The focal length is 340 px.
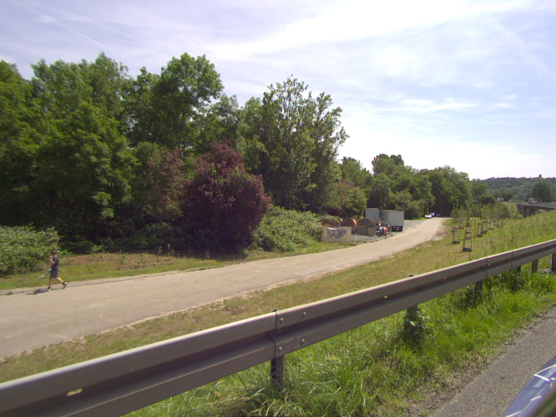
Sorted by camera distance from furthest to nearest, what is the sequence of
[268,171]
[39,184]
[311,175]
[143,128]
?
[311,175] → [268,171] → [143,128] → [39,184]

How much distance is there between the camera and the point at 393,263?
25.5 meters

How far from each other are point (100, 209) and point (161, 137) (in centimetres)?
2568

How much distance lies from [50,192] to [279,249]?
64.4ft

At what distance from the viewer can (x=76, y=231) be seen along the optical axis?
24271 millimetres

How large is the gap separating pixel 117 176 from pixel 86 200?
2887 mm

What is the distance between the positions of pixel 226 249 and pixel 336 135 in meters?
29.5

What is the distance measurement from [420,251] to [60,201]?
30715 millimetres

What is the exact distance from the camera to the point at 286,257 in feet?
88.8

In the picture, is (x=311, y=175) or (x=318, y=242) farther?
(x=311, y=175)

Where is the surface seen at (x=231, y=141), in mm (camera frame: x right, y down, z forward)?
(-4545, -6289, 33397)

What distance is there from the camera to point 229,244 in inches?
1118

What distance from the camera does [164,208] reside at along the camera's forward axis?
1112 inches

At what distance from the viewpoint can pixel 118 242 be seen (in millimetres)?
25606

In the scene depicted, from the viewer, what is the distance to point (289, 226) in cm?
3673

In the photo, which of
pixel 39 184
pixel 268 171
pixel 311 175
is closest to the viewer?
pixel 39 184

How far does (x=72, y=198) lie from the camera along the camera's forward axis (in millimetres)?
26982

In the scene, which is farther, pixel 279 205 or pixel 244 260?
pixel 279 205

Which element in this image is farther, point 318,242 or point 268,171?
point 268,171

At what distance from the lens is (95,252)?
2416 cm

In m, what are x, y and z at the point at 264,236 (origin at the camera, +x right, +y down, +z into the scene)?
(-1.23, 2.44, 31.09)

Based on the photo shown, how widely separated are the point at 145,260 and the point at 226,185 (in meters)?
8.27

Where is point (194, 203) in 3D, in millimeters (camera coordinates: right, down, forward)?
(-6417, -409, 26466)
